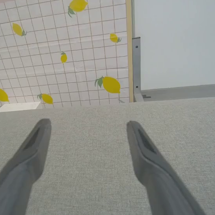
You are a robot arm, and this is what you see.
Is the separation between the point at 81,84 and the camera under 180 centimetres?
yes

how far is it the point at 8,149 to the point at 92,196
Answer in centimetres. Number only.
17

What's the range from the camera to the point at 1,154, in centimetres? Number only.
29

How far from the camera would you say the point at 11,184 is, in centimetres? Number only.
7

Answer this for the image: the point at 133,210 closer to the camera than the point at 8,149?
yes

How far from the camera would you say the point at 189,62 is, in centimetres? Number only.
106

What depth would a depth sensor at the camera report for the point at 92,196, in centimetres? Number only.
22

